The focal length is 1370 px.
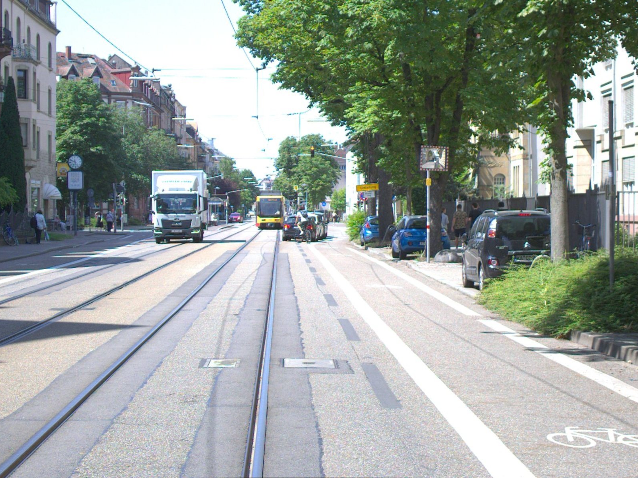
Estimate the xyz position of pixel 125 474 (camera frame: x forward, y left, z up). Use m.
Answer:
(7.94, 1.12, -1.36)

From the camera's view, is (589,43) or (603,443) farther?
(589,43)

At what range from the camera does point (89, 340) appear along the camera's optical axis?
16.1m

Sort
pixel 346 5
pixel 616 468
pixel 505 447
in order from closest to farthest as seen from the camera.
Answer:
pixel 616 468 < pixel 505 447 < pixel 346 5

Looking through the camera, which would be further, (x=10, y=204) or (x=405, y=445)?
(x=10, y=204)

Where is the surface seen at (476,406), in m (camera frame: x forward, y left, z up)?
(11.12, -1.28, -1.35)

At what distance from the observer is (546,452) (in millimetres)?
9011

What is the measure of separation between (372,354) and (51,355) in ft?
11.4

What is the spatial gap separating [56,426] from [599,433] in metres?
3.92

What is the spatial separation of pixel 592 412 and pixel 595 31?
1533 centimetres

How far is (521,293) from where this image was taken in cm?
2258

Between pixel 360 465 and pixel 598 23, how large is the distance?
50.3 ft

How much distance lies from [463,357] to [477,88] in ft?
86.6

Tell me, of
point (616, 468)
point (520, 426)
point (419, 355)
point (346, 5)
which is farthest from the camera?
point (346, 5)

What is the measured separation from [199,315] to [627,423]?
409 inches

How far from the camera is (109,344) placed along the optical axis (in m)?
15.6

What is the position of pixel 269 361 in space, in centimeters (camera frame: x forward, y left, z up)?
(1402, 51, -125)

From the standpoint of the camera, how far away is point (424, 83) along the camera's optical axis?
4076 cm

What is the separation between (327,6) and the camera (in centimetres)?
3975

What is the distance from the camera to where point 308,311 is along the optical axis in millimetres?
21288

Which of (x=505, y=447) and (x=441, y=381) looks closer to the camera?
(x=505, y=447)

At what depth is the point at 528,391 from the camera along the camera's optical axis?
12337mm

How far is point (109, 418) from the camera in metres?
10.2
